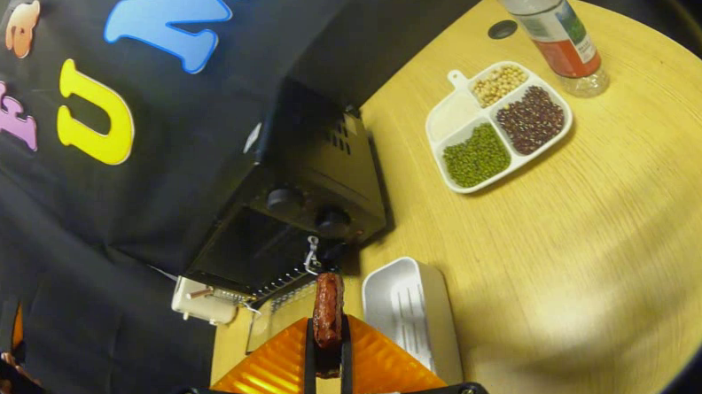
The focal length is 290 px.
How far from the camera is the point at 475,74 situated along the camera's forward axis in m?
0.317

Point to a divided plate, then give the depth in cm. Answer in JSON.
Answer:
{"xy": [458, 115], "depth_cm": 31.1}

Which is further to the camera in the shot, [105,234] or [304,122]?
[105,234]

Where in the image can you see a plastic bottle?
[533,8]

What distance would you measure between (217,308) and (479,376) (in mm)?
689

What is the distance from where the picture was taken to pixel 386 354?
9.7cm

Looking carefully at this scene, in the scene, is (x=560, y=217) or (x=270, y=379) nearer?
(x=270, y=379)

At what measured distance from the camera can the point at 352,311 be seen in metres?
0.339

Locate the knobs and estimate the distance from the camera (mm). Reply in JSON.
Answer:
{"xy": [331, 220], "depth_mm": 306}

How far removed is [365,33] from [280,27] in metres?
0.149

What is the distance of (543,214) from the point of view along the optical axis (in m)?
0.196

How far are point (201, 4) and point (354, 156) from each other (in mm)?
424

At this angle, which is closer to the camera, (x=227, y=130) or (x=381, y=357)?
(x=381, y=357)

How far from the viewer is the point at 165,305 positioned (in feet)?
2.627

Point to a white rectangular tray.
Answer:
[409,309]

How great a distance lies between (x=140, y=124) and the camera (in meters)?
0.499

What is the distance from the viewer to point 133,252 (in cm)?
82.4

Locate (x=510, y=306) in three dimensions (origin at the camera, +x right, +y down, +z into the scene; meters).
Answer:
(0.131, 0.099, 0.187)

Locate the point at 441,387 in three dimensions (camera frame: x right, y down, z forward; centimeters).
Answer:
(3.1, 6.7, 6.6)

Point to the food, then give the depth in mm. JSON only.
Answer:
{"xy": [328, 307], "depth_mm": 118}

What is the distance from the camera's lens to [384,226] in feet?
1.182

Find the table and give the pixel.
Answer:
(595, 249)

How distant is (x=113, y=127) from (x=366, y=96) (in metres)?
0.599
